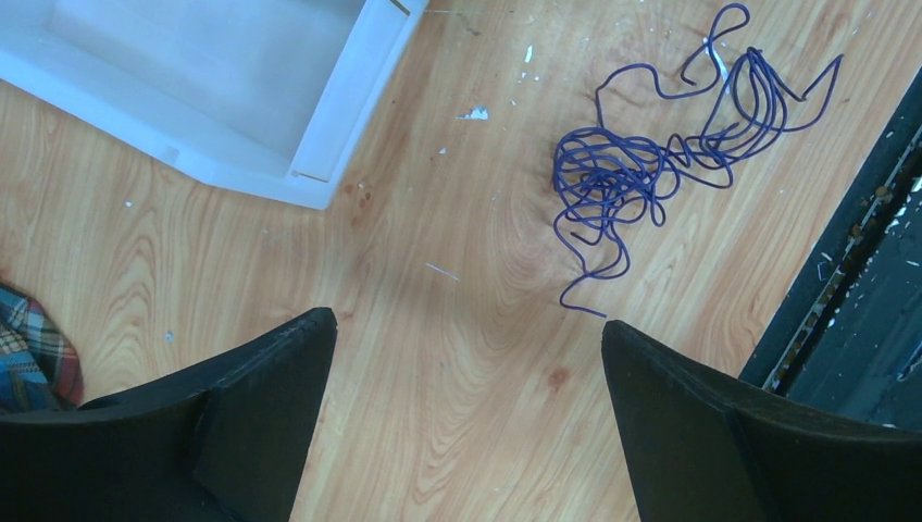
Which way does the white plastic bin at pixel x=232, y=84 travel if it's shoved inward, toward the photo's middle, right or left?
right
To move the white plastic bin at pixel x=232, y=84 off the picture by the shortest route, should it be slid left or right?
left
Counting pixel columns from the left edge, does the plaid cloth at pixel x=39, y=363 come after the middle column?
no
Moving the plaid cloth at pixel x=39, y=363 the greatest distance sideways to touch a side border, which border, right or left, would it touch?
right
